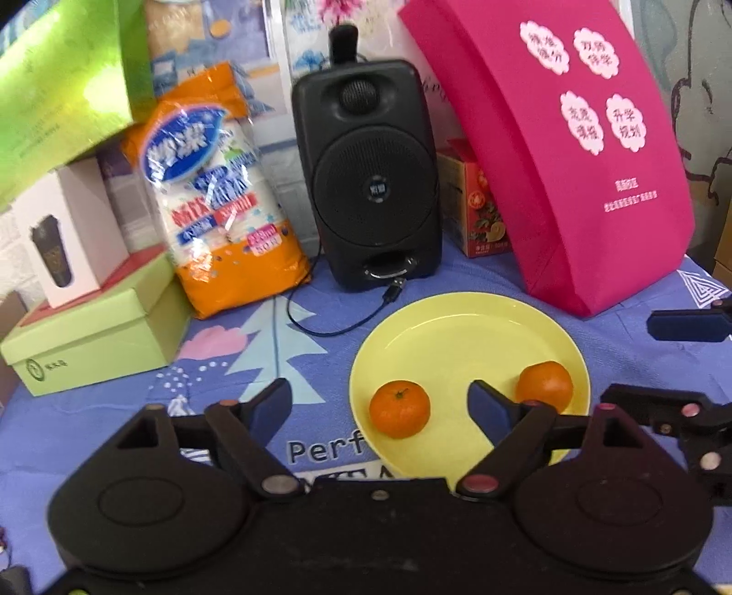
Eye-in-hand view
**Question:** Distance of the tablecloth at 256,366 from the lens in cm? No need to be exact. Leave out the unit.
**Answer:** 30

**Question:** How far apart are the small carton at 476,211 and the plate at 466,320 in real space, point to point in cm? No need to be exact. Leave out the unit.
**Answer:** 13

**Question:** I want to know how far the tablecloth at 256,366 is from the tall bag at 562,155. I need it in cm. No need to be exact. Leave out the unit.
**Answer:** 34

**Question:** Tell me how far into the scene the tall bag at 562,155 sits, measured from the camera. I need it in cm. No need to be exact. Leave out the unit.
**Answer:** 26

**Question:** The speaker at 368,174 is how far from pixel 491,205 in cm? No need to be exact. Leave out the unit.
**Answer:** 14

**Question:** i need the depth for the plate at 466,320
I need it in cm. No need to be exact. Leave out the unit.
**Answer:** 31

